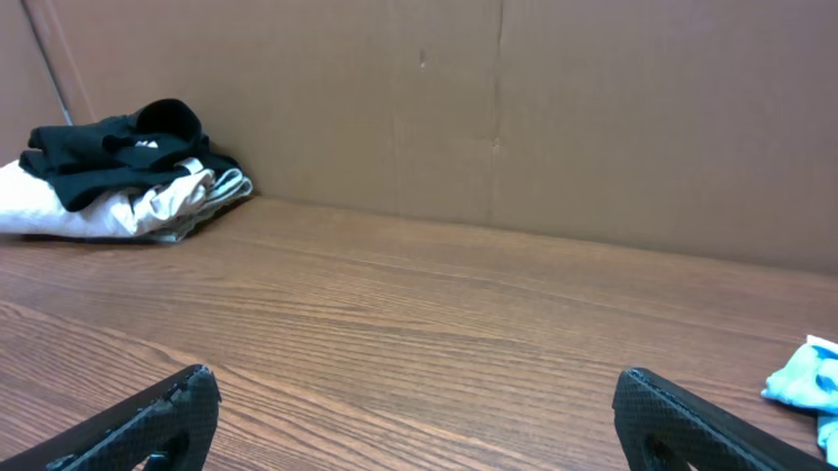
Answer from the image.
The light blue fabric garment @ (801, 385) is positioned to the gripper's right.
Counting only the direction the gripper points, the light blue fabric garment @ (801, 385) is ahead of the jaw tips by 0.173 m.
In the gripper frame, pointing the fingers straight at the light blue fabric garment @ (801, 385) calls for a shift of 0.292 m right and 0.166 m down.
